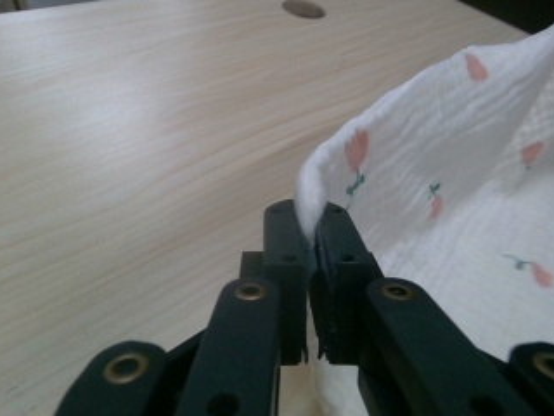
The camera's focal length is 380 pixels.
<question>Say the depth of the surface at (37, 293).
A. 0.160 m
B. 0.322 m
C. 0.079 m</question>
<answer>A.</answer>
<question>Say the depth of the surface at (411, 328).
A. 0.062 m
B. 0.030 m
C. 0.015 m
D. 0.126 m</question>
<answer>A.</answer>
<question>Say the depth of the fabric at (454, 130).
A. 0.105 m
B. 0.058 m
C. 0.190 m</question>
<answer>C.</answer>
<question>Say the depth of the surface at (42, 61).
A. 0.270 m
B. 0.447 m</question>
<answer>A.</answer>
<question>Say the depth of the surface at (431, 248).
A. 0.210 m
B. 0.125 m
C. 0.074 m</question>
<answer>A.</answer>
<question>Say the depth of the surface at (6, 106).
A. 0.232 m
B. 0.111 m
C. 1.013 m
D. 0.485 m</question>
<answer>A.</answer>
